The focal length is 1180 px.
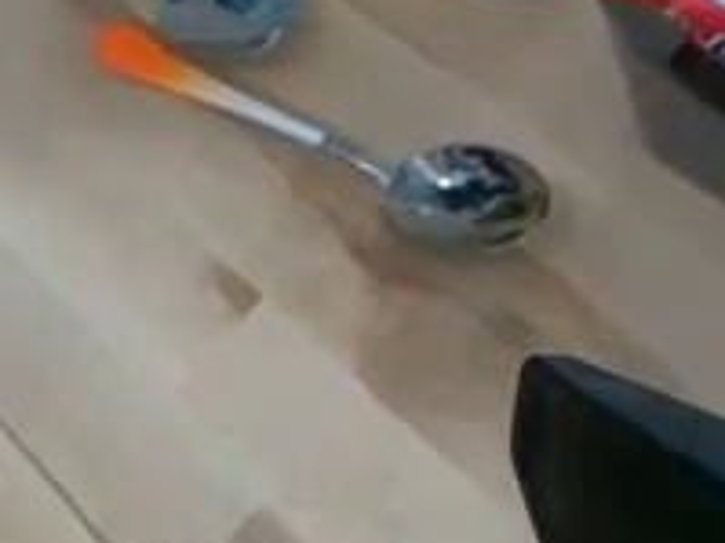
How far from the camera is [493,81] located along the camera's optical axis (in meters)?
0.374

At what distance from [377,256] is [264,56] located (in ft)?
0.266

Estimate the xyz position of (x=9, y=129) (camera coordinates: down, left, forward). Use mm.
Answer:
(-50, 125, 405)

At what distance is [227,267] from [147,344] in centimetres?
3.5

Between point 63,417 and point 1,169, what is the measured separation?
0.310ft

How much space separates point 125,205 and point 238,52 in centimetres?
6.2

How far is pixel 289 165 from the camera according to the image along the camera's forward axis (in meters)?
0.378

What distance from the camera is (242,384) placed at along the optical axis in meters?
0.357

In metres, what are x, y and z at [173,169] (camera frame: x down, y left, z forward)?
(-0.033, 0.062, 0.386)

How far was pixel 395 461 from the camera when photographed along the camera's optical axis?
341 millimetres

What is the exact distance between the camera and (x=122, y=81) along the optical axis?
0.401 metres

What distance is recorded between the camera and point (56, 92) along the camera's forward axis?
15.97 inches

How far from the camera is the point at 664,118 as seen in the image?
1.176ft

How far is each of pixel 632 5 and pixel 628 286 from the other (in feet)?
0.287

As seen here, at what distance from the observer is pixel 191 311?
368 millimetres

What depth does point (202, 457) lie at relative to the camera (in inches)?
13.85

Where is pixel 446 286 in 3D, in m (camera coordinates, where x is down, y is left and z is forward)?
(0.004, -0.022, 0.355)

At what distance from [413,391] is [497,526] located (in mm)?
42
